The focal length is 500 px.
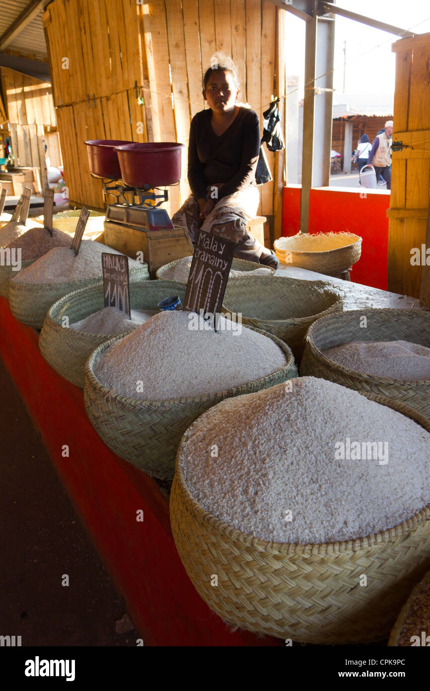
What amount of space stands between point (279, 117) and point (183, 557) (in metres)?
4.11

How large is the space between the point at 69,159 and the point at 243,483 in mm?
6922

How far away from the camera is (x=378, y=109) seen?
44.0 ft

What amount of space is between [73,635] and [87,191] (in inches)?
223

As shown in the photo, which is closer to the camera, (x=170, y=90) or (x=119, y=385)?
(x=119, y=385)

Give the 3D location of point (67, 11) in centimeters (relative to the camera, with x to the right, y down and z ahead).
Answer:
(-163, -368, 553)

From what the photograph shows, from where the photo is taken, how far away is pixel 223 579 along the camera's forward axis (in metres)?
0.57

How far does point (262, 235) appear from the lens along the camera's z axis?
433 cm

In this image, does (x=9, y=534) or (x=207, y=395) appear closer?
(x=207, y=395)

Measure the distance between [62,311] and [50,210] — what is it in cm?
80

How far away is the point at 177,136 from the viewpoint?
441cm

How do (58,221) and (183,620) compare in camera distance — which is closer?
(183,620)

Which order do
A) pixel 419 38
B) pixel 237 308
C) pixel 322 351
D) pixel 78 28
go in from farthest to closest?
pixel 78 28, pixel 419 38, pixel 237 308, pixel 322 351

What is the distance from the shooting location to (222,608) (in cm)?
59

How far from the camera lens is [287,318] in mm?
1530

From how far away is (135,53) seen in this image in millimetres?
4148

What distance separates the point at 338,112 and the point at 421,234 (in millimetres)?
11404

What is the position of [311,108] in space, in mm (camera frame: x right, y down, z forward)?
(769, -1893, 4012)

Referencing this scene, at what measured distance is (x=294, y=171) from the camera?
1489cm

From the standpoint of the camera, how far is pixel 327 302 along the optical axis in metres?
1.39

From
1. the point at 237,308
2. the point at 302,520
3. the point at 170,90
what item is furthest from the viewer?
the point at 170,90

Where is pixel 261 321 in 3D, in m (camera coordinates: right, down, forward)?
(0.11, -0.05, 1.16)

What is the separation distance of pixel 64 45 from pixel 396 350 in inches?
253
